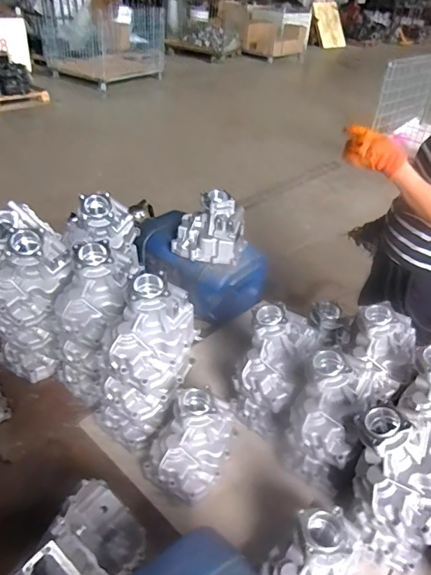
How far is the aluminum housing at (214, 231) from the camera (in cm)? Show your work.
Opposite edges: (171, 241), (247, 241)
Actual size: about 25.3 cm
Size in pixels = 247 - 171 = 76 px
Focal length: about 450 px
Depth = focal length * actual size / size in pixels = 450 * 25.3 / 76 = 149.8 cm
